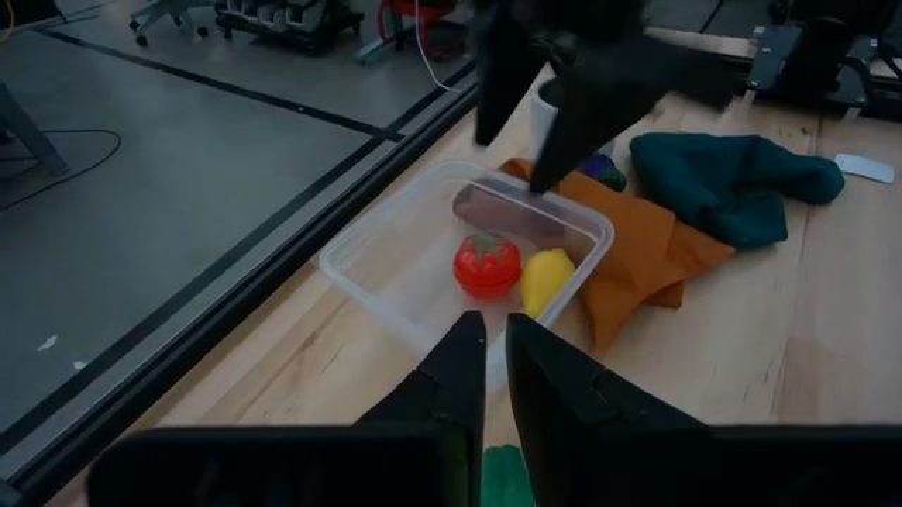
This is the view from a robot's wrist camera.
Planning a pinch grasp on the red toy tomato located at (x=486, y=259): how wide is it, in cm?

approximately 5.0 cm

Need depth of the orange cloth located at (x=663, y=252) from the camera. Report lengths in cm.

approximately 34.3 cm

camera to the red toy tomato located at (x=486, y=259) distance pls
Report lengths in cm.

approximately 34.9 cm

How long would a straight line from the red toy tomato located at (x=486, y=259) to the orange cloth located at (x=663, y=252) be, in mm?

approximately 133 mm

